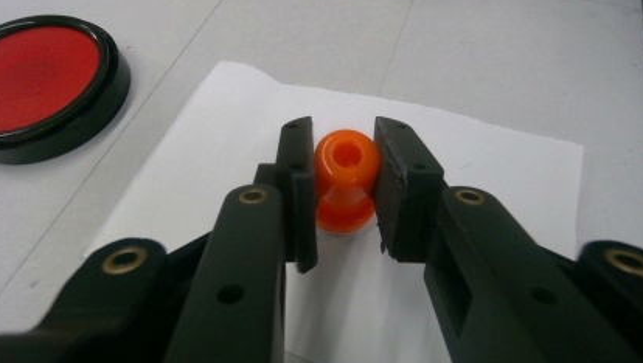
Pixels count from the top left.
nearer to lens (the point at (146, 217) / the point at (553, 25))	The point at (146, 217)
the point at (417, 208) z distance from camera	8 cm
viewer distance to the point at (326, 216)	10 cm
the point at (552, 72) camera distance	15 cm
the point at (326, 216) → the point at (328, 41) length	9 cm
the point at (114, 79) depth from viewpoint	13 cm
the point at (328, 41) depth value	16 cm
